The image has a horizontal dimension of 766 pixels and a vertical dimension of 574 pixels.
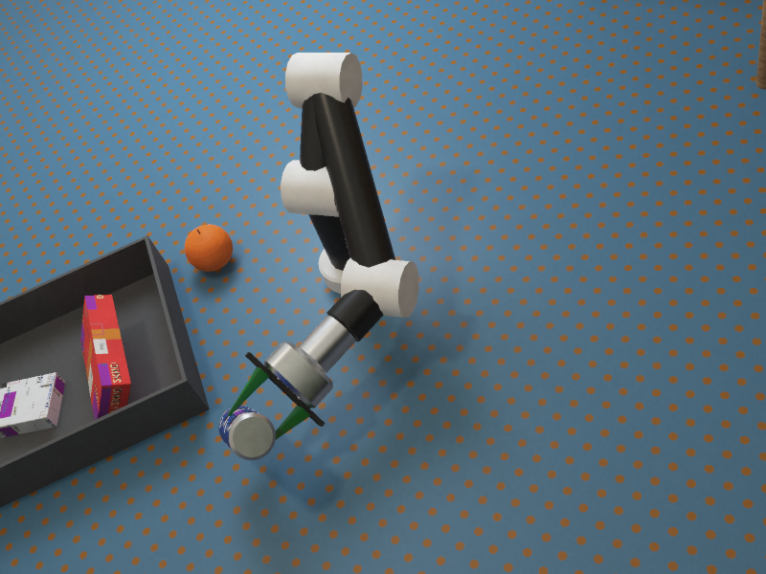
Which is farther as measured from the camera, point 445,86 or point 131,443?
point 445,86

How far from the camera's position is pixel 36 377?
50.96 inches

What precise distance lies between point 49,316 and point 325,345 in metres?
0.557

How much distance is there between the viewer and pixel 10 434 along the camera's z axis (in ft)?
4.170

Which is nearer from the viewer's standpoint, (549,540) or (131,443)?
(549,540)

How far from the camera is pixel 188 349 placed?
1263 mm

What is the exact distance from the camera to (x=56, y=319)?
55.10 inches

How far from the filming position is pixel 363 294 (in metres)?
1.086

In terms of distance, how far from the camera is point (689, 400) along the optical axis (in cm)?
105.0

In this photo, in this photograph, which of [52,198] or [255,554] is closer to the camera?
[255,554]

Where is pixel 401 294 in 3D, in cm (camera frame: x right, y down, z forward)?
(2.3, 0.9, 108.1)

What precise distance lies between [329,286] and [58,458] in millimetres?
434

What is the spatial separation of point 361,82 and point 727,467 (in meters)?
0.652

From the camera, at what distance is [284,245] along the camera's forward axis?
1.378m

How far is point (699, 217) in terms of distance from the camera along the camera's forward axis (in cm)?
121.1

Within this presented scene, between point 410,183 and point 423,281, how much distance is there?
0.666ft

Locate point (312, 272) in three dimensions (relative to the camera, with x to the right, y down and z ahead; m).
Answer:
(-0.105, -0.022, 1.328)
